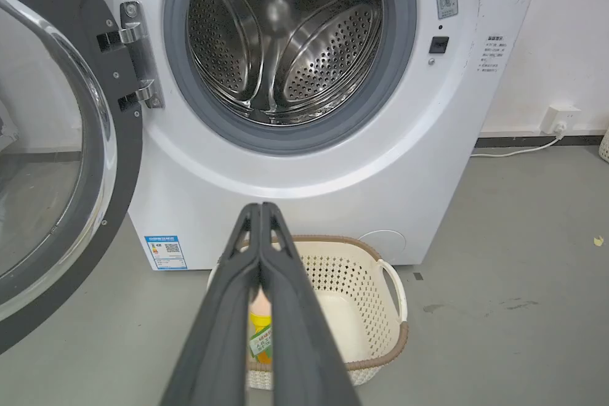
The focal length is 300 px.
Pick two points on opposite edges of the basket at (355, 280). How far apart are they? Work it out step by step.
Physical size ≈ 23.2 cm
Edges: (337, 236), (389, 362)
Apparent size = sqrt((389 - 337)^2 + (362 - 236)^2) = 136 px
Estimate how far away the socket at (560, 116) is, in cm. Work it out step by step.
Physical size ≈ 9.7 cm
Edges: (552, 133), (566, 105)
Apparent size = sqrt((566 - 552)^2 + (133 - 105)^2) = 31 px
Distance from the camera = focal length * physical size / apparent size = 300 * 9.7 / 31 = 93.9 cm
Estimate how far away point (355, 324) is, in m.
0.582
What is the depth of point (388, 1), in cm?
38.0
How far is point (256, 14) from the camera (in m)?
0.701
